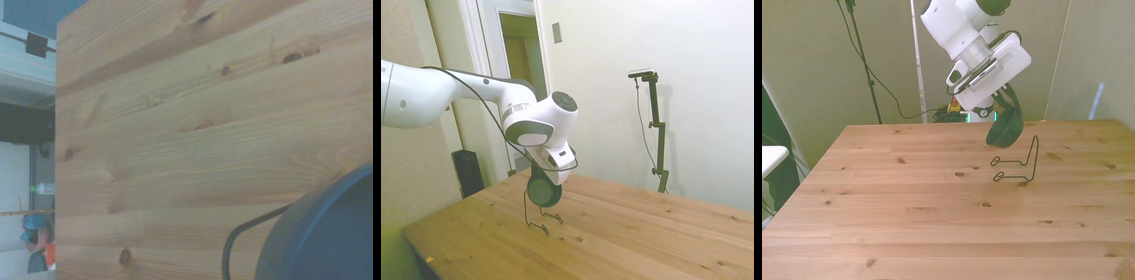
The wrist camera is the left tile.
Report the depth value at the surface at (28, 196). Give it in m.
Its depth is about 2.000 m.
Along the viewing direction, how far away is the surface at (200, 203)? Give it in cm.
The camera is 40.6 cm from the surface at (200, 203).
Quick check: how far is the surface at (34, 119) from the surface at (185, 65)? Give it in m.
Estimated: 1.646 m.
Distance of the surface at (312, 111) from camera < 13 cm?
Nope.
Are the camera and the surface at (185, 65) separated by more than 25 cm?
Yep.
